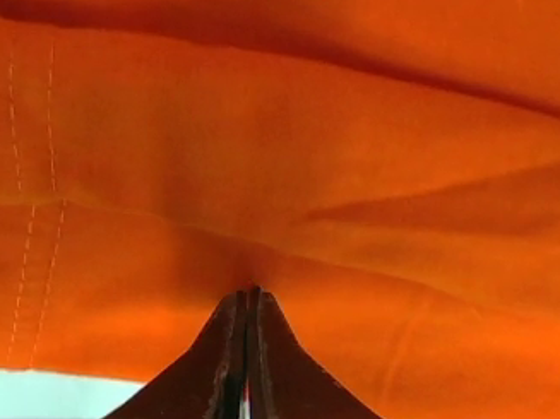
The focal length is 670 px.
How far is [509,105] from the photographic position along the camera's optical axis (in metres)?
0.132

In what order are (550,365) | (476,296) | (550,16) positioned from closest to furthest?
(550,16)
(476,296)
(550,365)

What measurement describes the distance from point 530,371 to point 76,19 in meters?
0.139

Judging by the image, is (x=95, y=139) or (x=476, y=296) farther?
(x=476, y=296)

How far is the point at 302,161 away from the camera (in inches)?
4.92

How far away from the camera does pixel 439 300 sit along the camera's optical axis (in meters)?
0.159

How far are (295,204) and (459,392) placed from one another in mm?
81

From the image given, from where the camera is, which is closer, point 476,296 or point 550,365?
point 476,296

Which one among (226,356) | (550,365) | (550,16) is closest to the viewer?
(226,356)

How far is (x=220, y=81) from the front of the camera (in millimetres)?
118

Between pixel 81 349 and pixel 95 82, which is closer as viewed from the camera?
pixel 95 82

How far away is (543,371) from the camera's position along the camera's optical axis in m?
0.176

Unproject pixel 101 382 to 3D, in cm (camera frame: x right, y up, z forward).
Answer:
(-4.7, -4.6, 17.5)

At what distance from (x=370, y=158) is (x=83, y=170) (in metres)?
0.054

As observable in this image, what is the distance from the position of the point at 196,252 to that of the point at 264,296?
0.72 inches

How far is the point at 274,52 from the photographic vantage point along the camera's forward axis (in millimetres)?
125

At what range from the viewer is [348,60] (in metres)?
0.127

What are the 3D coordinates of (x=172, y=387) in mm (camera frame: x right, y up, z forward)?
(-15, -24, 91)

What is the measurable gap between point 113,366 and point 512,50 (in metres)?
0.114

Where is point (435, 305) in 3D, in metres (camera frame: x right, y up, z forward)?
(0.037, -0.023, 0.160)

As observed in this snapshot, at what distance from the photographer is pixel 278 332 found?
0.389 feet

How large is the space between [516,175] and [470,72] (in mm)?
22

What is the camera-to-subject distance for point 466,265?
14.0 cm
